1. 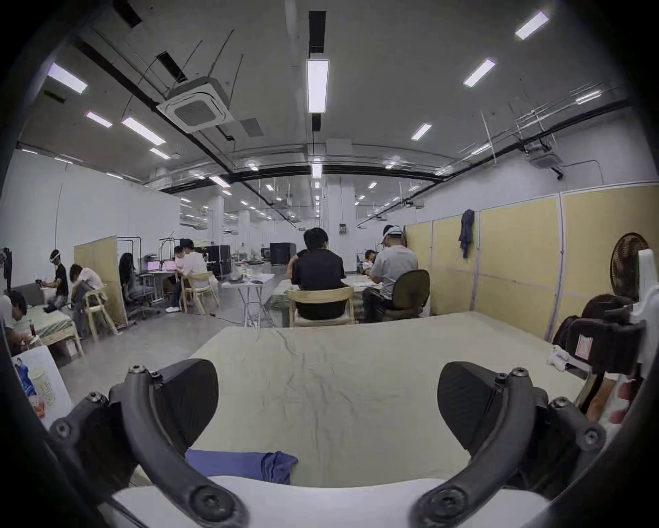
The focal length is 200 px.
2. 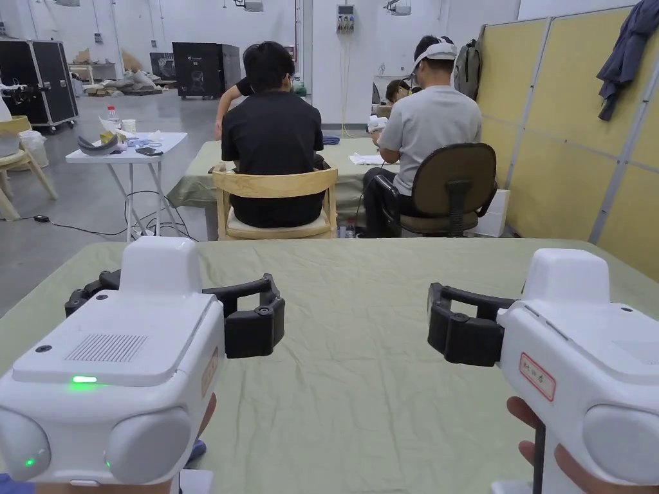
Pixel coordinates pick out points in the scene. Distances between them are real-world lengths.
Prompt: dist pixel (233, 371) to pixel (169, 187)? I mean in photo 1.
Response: 28.0 ft

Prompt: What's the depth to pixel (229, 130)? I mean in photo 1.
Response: 16.8 ft

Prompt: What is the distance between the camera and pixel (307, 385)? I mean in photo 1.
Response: 2.2 ft

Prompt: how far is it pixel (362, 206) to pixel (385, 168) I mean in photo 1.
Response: 6.3 ft

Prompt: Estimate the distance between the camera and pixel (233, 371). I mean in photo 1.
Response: 2.4 ft

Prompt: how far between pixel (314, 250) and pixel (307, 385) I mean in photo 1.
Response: 3.7 ft

